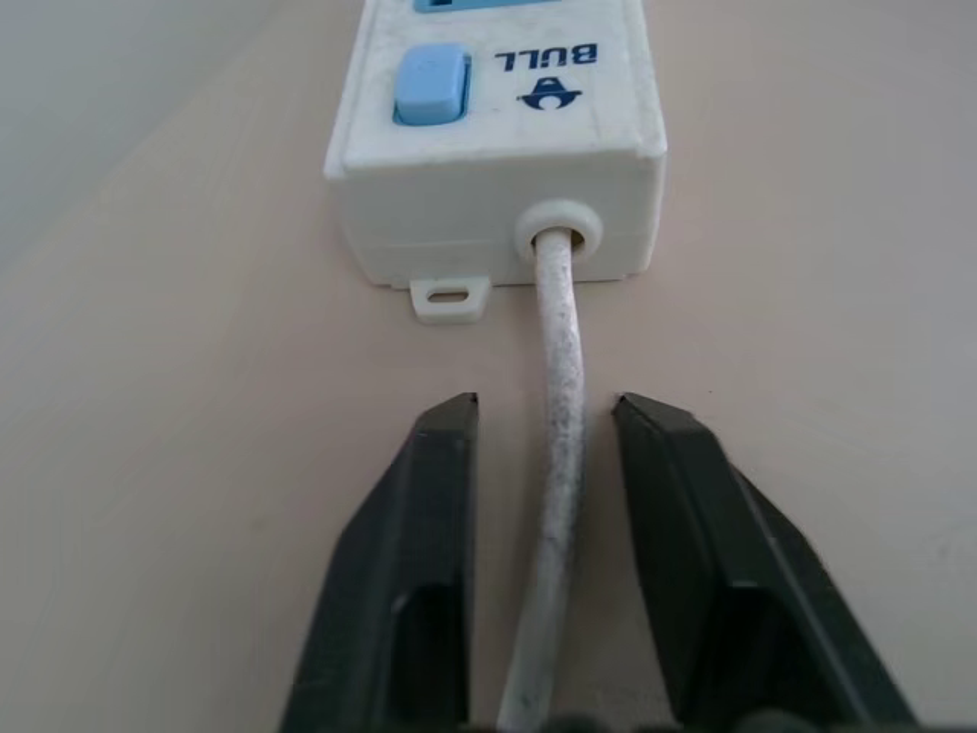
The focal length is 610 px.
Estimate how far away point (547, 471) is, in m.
0.094
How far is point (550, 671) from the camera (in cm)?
8.3
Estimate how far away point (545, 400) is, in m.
0.101
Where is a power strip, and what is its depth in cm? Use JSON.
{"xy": [499, 121], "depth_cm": 10.0}
